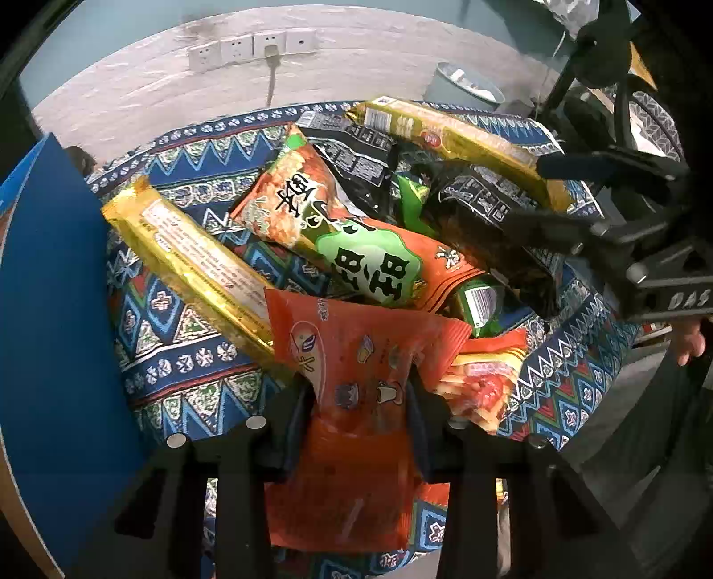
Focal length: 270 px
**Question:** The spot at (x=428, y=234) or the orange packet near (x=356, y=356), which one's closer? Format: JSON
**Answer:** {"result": "orange packet near (x=356, y=356)"}

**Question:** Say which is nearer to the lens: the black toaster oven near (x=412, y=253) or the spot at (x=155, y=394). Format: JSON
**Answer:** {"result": null}

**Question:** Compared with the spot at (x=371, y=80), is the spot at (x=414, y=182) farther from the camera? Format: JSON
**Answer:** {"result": false}

